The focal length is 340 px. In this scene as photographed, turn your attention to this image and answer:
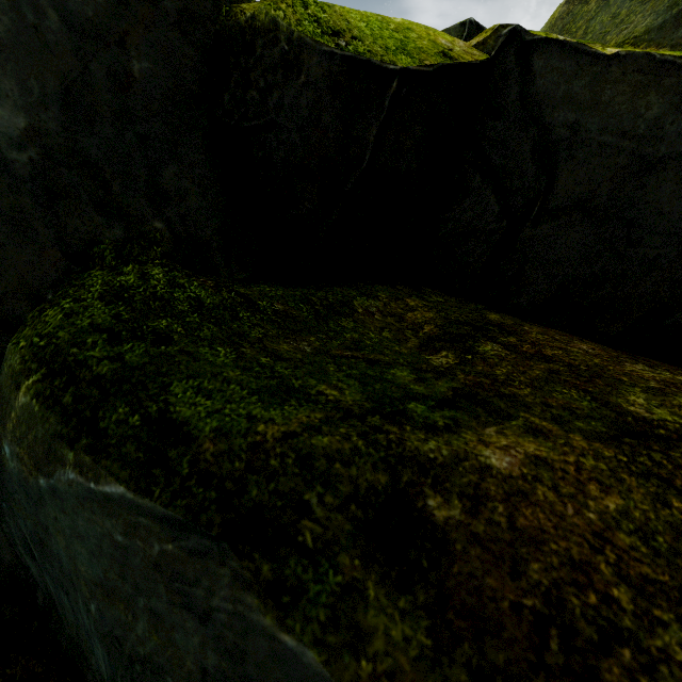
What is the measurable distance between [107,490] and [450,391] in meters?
0.73

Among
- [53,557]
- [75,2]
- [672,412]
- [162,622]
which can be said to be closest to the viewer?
[162,622]

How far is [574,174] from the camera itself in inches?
59.9

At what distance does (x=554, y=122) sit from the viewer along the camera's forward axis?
57.1 inches

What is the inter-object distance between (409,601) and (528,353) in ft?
2.70

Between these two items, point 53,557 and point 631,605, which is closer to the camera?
point 631,605

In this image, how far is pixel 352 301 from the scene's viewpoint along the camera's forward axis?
1310mm

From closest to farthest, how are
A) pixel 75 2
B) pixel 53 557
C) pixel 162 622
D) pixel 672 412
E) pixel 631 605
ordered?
1. pixel 631 605
2. pixel 162 622
3. pixel 672 412
4. pixel 53 557
5. pixel 75 2

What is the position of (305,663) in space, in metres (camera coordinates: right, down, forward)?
(-0.05, 0.42, 0.44)

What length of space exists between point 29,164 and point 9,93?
167 mm

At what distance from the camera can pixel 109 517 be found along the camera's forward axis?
63 cm

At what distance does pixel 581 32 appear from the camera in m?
2.43

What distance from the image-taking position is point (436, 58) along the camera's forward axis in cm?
122

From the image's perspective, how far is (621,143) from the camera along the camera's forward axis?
57.7 inches

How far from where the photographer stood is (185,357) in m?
0.80

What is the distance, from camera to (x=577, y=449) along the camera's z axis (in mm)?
629

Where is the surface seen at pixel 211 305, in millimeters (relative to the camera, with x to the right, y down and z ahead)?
(-384, -106, 1011)

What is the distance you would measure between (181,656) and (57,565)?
0.49m

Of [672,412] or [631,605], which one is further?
[672,412]

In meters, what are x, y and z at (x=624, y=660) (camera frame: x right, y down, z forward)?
(0.35, 0.39, 0.42)

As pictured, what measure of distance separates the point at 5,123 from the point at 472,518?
4.65ft

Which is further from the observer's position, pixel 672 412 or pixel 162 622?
pixel 672 412

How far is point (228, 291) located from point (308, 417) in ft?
1.98
